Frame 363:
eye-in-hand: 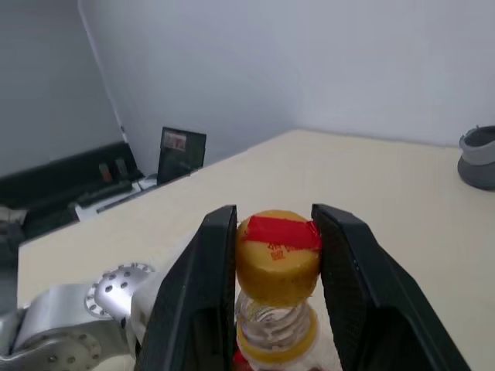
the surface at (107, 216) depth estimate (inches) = 25
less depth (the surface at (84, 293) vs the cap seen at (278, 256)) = cap seen at (278, 256)
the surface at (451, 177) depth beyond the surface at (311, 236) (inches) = 16
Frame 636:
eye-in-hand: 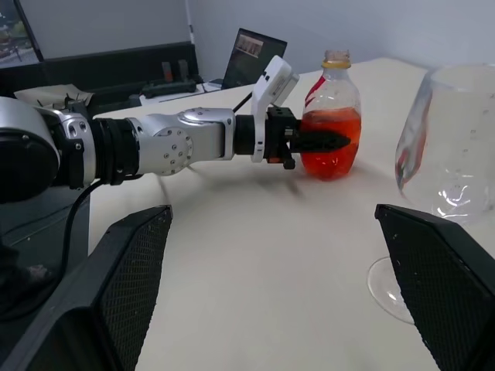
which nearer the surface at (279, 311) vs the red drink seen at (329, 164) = surface at (279, 311)
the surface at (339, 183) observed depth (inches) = 15
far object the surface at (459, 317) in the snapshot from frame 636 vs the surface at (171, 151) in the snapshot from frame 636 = surface at (171, 151) in the snapshot from frame 636
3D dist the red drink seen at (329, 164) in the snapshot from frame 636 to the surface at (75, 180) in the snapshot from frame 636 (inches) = 11
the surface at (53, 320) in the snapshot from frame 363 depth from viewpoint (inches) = 8
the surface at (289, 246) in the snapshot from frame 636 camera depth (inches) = 12
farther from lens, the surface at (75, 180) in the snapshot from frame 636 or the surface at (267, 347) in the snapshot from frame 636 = surface at (75, 180) in the snapshot from frame 636
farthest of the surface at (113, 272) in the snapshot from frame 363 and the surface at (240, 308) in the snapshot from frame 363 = surface at (113, 272) in the snapshot from frame 363
